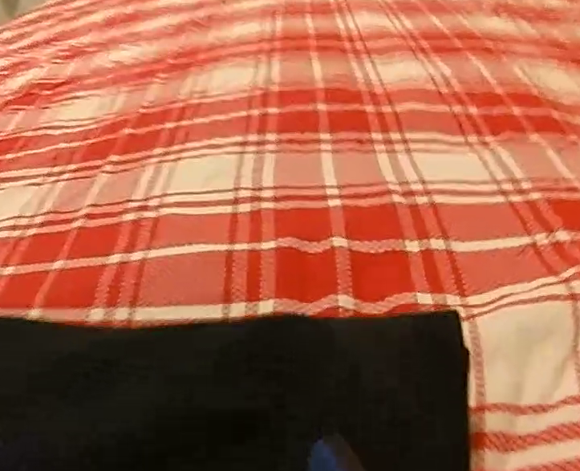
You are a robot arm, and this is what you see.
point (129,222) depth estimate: 28.8 centimeters.
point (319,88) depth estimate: 40.9 centimeters.
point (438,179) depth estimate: 29.3 centimeters.
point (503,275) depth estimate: 22.1 centimeters.
